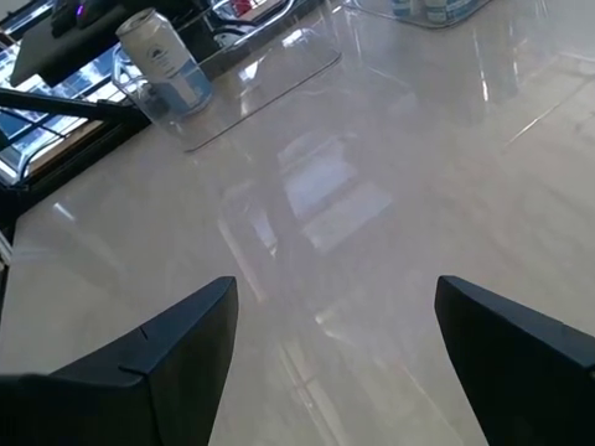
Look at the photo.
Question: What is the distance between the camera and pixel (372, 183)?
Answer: ~32.8 cm

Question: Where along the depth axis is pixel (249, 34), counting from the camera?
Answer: ~60.3 cm

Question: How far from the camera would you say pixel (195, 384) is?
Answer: ~7.7 cm

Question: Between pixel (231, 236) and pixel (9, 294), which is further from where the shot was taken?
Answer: pixel (9, 294)

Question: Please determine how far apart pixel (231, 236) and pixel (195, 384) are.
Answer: ~28.9 cm

